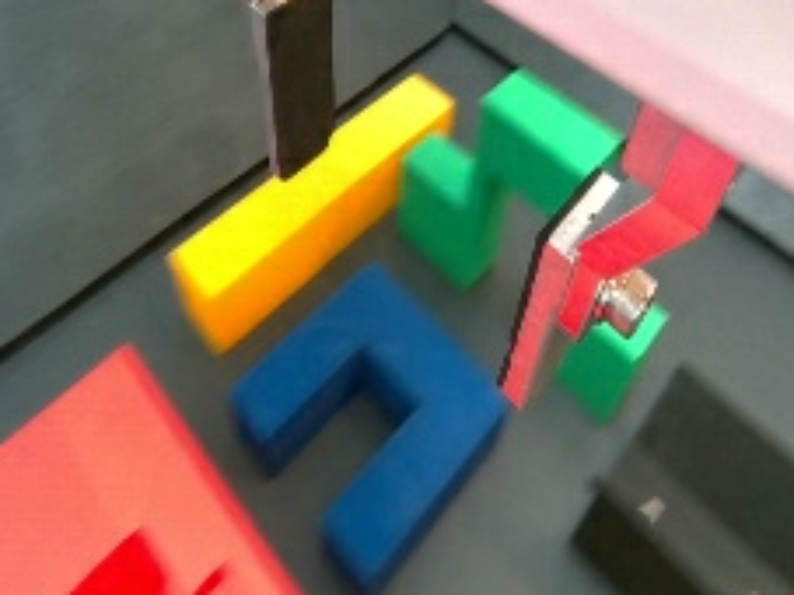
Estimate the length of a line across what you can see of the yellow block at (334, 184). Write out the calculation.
Real size ≈ 20.4 cm
Edge pixels: (186, 313), (443, 92)
Apparent size = √((443 - 186)² + (313 - 92)²) = 339 px
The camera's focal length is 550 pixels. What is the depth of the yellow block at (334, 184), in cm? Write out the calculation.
Depth = focal length × real size / apparent size = 550 × 20.4 / 339 = 33.1 cm
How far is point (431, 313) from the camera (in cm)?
33.5
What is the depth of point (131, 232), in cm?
34.1
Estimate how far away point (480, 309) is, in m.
0.337
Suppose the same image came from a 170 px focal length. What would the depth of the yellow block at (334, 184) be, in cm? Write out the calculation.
Depth = focal length × real size / apparent size = 170 × 20.4 / 339 = 10.2 cm
